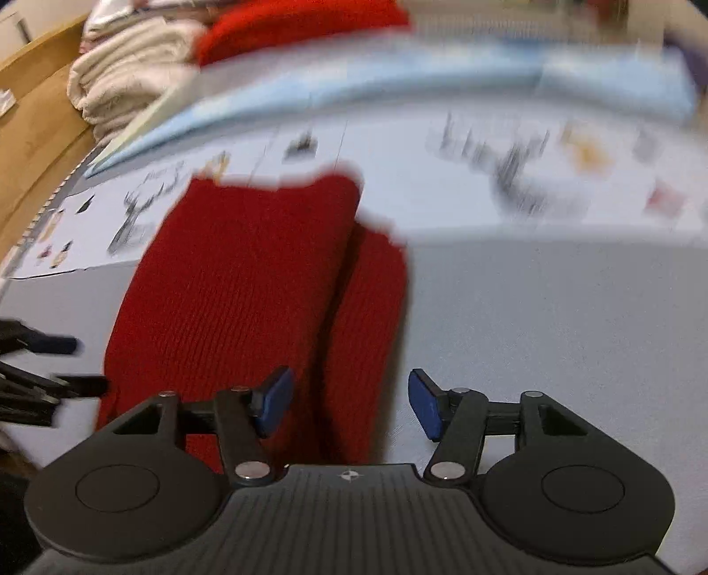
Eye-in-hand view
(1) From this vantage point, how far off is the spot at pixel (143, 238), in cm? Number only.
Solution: 46.7
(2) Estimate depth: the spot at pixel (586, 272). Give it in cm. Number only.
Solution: 26.2
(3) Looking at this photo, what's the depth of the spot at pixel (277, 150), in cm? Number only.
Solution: 51.0
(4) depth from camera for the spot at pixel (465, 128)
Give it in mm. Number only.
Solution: 431
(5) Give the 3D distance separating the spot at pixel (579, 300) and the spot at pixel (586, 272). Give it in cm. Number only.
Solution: 3.7
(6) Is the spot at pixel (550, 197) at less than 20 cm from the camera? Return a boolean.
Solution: False
